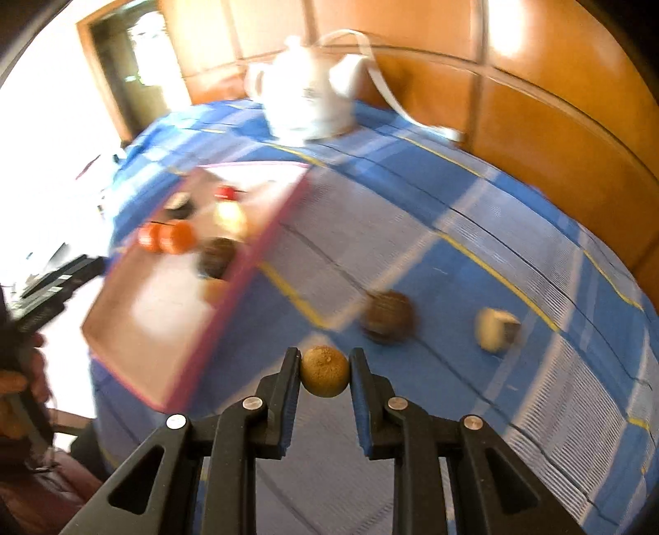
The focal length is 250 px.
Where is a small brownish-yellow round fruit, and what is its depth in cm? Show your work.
Location: (323, 366)
Edge pixels: (324, 345), (324, 397)
Size in the image = 397 - 345 = 52 px
True size ≈ 2.4 cm
Distance = focal length * true size / size in the image = 250 * 2.4 / 52 = 11.5 cm
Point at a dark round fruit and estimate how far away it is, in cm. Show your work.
Location: (387, 318)
Edge pixels: (361, 317), (414, 317)
Size in the image = 414 - 361 = 53 px
True size ≈ 3.9 cm
Distance = focal length * true size / size in the image = 250 * 3.9 / 53 = 18.4 cm
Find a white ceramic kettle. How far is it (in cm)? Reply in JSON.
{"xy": [307, 89], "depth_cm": 29.5}
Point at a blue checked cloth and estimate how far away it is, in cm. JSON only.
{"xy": [401, 210], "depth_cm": 26.5}
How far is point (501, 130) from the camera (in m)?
0.274
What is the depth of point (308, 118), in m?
0.334
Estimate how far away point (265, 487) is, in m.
0.135
